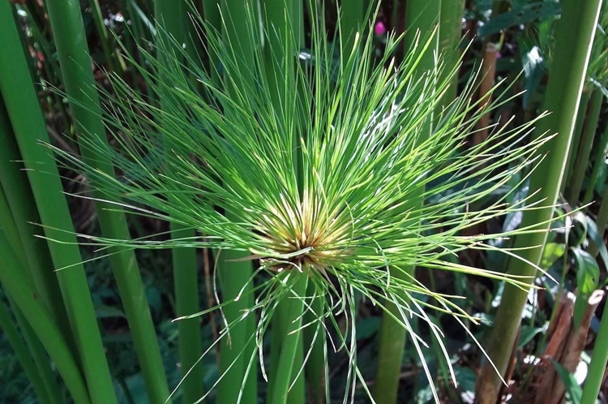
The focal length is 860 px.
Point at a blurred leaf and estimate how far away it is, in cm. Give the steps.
Location: (586, 272)
Endpoints: (580, 248), (589, 294)
Size in the image = sqrt((589 - 580)^2 + (294 - 248)^2) = 47 px
Real size ≈ 6.0 cm
Depth = focal length * real size / size in the image = 860 * 6.0 / 47 = 109.8 cm
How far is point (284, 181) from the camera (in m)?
0.846
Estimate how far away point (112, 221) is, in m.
0.996
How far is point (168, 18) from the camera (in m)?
0.972
